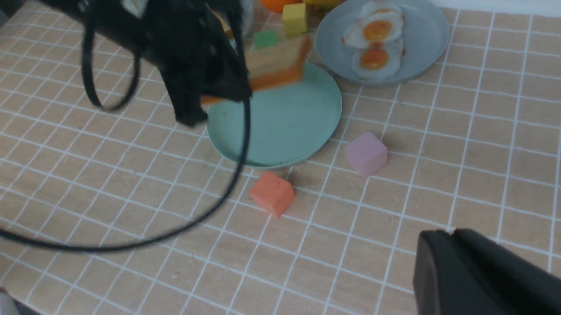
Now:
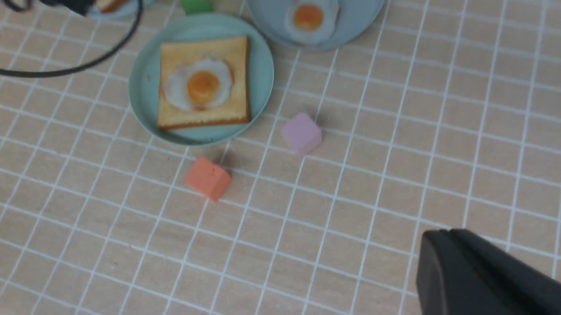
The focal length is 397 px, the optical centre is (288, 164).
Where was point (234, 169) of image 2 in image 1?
[297, 187]
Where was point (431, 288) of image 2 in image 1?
on the gripper
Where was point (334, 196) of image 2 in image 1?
[401, 214]
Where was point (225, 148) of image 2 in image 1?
[290, 168]
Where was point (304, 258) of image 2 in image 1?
[370, 276]
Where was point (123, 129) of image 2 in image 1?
[196, 152]
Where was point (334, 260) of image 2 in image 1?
[404, 279]
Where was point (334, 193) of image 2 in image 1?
[401, 211]
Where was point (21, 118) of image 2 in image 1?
[106, 143]
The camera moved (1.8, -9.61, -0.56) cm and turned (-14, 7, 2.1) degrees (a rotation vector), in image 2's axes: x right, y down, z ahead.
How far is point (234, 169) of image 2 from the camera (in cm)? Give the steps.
Same point in image 1: (297, 187)
Lens distortion: small
With the camera's turn undone = (297, 187) rotated by (14, -7, -2.1) degrees = (247, 89)
Shift in y = 89 - 169 = -80 px
Pixels from centre = 89 - 164 = -75 px
Depth = (focal length × move down - pixels from centre × move ahead) / shift = (397 × (-9.61) - (-75) × (-0.56)) / (-80) = (-3815.17 - 42) / (-80) = -3857.17 / (-80) = 48.2 cm
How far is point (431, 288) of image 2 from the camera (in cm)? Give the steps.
Same point in image 1: it moves with the camera, so can't triangulate
Estimated depth ≈ 8.9 cm
